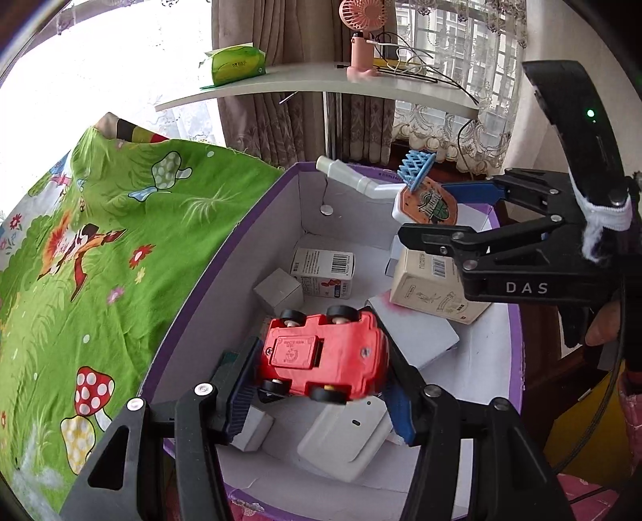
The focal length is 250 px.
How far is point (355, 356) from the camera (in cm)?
7.6
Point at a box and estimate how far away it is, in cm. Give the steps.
Location: (324, 273)
Edge pixels: (291, 270), (352, 276)
Span in pixels = √((352 - 291)² + (276 - 270)²) = 61 px
True span ≈ 6.7 cm
Depth = focal length · true span / span in pixels = 250 · 6.7 / 61 = 27.5 cm
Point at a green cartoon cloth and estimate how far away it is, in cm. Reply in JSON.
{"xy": [105, 248], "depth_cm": 22.7}
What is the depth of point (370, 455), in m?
0.169
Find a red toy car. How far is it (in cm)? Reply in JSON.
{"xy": [331, 357], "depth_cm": 7.9}
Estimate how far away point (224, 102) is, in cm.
66.6
